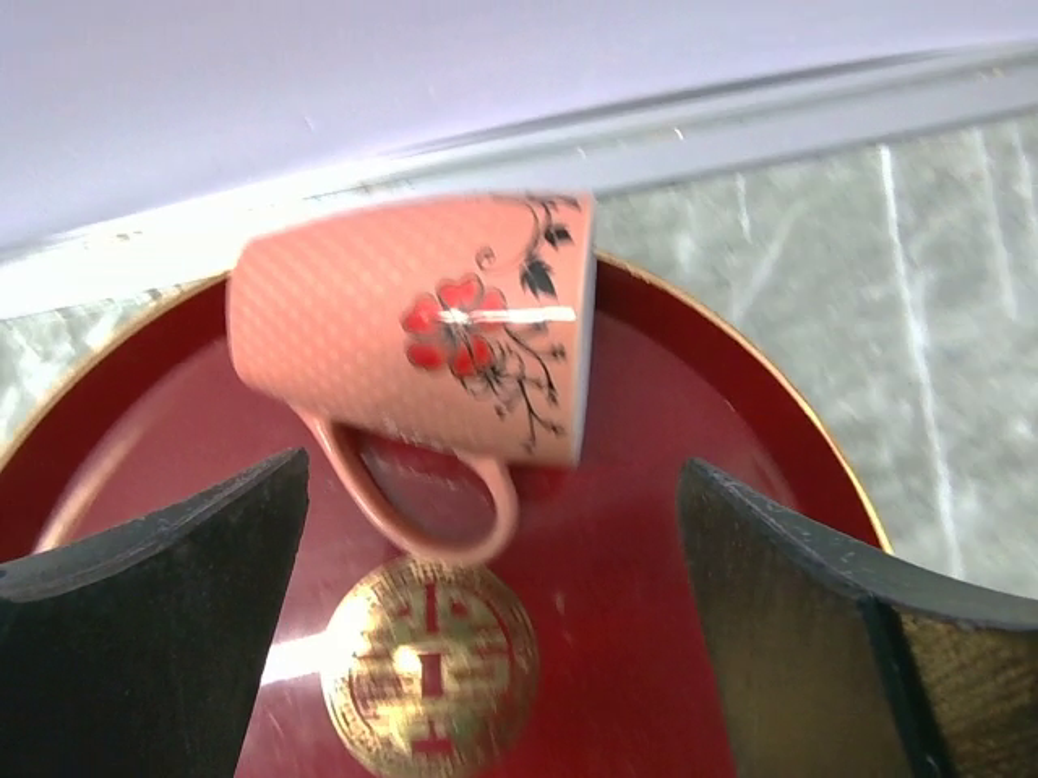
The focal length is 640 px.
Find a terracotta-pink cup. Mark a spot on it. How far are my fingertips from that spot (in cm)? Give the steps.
Where the fingertips would meet: pixel (491, 468), depth ≈ 14.9 cm
Terracotta-pink cup: pixel (427, 323), depth ≈ 16.0 cm
Forward = object depth − fingertip depth = 16.0 − 14.9 = 1.1 cm
Right of the fingertips ≈ -1.7 cm
Down from the fingertips ≈ -3.5 cm
Straight-line distance = √(forward² + right² + down²) = √(1.1² + (-1.7)² + (-3.5)²) = 4.0 cm
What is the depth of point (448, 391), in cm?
16.7
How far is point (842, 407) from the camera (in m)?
0.24
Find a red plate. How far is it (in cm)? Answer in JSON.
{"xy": [586, 600], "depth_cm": 21.4}
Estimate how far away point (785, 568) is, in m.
0.09
